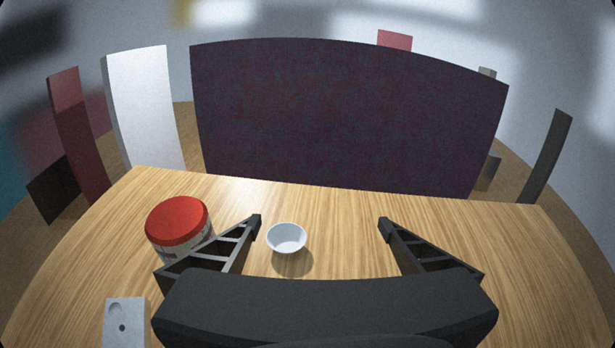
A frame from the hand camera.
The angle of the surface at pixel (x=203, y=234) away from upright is 0 deg.
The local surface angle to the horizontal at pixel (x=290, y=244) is 0 deg.
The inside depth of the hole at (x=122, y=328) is 10 mm.
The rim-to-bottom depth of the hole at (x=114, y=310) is 4 mm.
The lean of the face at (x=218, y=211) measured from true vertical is 90 deg.
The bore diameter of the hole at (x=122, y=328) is 10 mm.
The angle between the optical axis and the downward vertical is 57 deg.
